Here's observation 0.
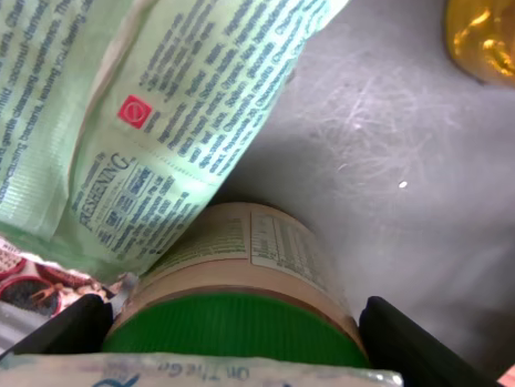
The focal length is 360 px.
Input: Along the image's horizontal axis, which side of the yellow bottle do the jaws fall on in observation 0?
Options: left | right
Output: left
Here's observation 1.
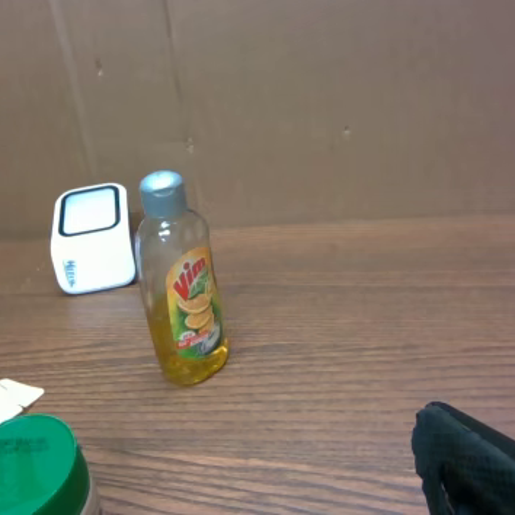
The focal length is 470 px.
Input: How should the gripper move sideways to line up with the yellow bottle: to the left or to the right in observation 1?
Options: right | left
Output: left
